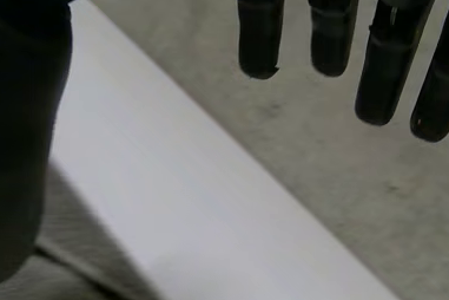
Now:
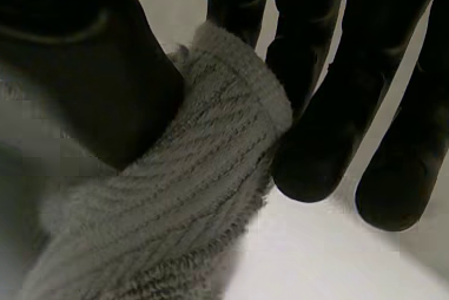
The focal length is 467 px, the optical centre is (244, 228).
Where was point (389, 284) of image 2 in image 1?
[217, 174]
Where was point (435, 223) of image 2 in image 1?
[275, 126]
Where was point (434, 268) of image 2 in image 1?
[270, 168]
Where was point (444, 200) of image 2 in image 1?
[285, 104]
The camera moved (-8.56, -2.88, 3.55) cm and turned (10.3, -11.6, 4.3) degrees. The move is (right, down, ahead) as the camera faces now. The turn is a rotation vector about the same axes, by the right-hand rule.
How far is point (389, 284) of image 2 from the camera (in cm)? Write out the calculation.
Match in image 1: (217, 174)
Lens distortion: small
With the camera's turn undone = (217, 174) rotated by (-10.3, 11.6, -4.3) degrees = (311, 257)
Parallax in x = 311 − 389 = -78 px
Pixels from centre = 311 − 244 = 67 px
Depth = (focal length × move right − pixels from centre × move ahead) / parallax = (467 × (-8.56) − 67 × 3.55) / (-78) = (-3997.52 − 237.85) / (-78) = -4235.37 / (-78) = 54.3 cm
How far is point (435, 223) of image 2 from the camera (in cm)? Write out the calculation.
Match in image 1: (275, 126)
Lens distortion: small
With the camera's turn undone = (275, 126) rotated by (-10.3, 11.6, -4.3) degrees = (366, 204)
Parallax in x = 366 − 435 = -69 px
Pixels from centre = 366 − 244 = 122 px
Depth = (focal length × move right − pixels from centre × move ahead) / parallax = (467 × (-8.56) − 122 × 3.55) / (-69) = (-3997.52 − 433.1) / (-69) = -4430.62 / (-69) = 64.2 cm
